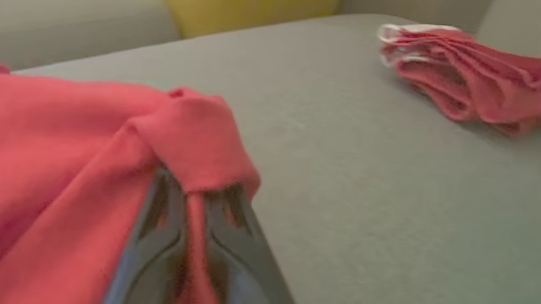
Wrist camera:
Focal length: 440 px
Input: How far off is the spot at pixel (259,126) from whoever took this picture? In centimetres, please. Roughly is fine.
Output: 34 cm
Input: Quick one: depth of the spot at pixel (289,188)? In centimetres, please. Roughly is fine.
Output: 29 cm
Input: Could you work out the distance between the spot at pixel (289,188) and the spot at pixel (314,73)? In centimetres, please. Roughly is fine.
Output: 18 cm
Input: The spot at pixel (69,162) and the spot at pixel (314,73): which of them is farther from the lens?
Output: the spot at pixel (314,73)
